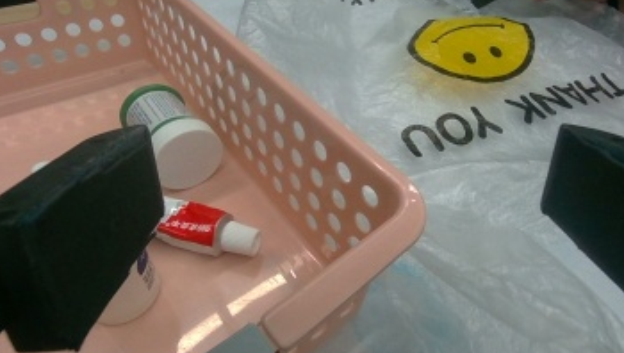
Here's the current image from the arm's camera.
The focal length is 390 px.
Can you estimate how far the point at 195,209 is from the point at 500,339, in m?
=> 0.159 metres
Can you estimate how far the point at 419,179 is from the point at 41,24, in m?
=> 0.272 metres
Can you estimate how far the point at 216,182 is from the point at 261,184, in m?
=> 0.029 metres
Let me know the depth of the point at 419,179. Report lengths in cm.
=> 24.4 centimetres
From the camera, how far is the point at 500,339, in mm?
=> 177 millimetres
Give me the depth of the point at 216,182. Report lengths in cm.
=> 23.4 centimetres
